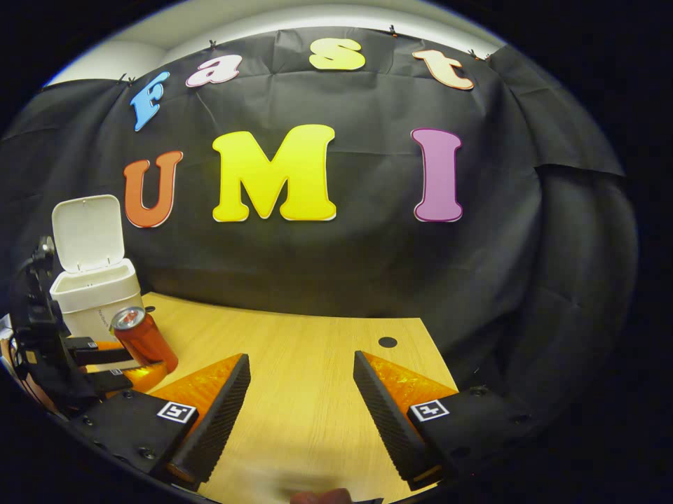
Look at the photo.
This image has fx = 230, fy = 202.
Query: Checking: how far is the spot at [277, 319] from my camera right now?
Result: About 26.7 in from the camera.
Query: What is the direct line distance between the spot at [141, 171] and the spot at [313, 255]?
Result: Roughly 27.4 in.
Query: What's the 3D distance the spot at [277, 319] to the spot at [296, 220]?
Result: About 14.4 in, straight-line.
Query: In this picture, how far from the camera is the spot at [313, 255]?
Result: Around 24.4 in.
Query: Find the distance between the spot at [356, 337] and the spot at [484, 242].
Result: Looks like 20.4 in.
